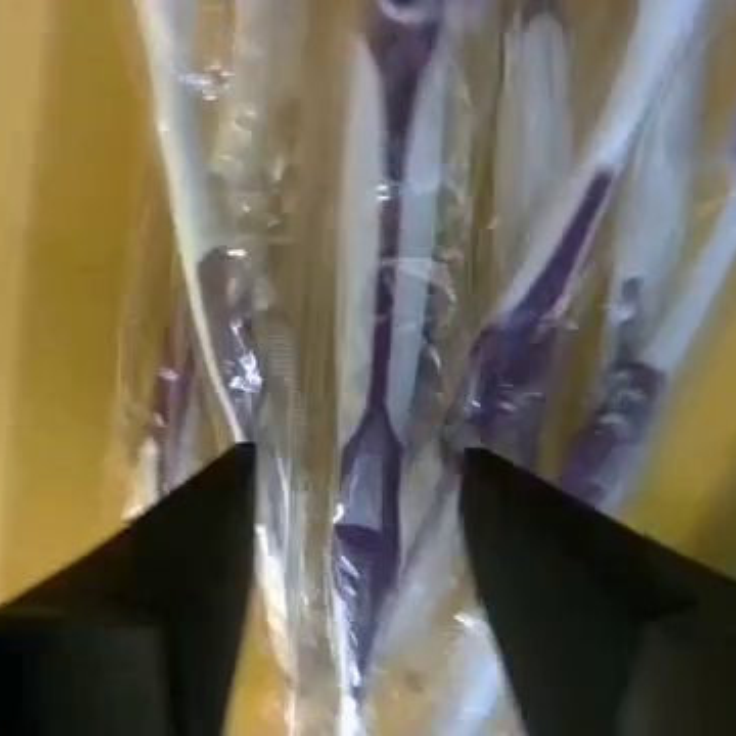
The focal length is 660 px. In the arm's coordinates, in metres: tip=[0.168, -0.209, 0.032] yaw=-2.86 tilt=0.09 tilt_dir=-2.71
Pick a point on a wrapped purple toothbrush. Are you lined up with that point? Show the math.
Wrapped purple toothbrush: at (366, 442)
Spot straight below the gripper: (355, 457)
Error right in the image ~ 0.002 m
Error up in the image ~ 0.003 m
Image right, in the arm's axes = (cos(yaw), sin(yaw)) = (cos(-2.86), sin(-2.86)) = (-0.961, -0.278)
Image up, in the arm's axes = (-sin(yaw), cos(yaw)) = (0.278, -0.961)
Move = error right * image right + error up * image up = 0.002 * (-0.961, -0.278) + 0.003 * (0.278, -0.961) = (-0.001, -0.003) m
Target = tip + move = (0.168, -0.209) + (-0.001, -0.003) = (0.167, -0.212) m
Length of the move = sqrt((-0.001)**2 + (-0.003)**2) = 0.003 m
Lined up (within 0.02 m)? 0.003 < 0.02, so yes
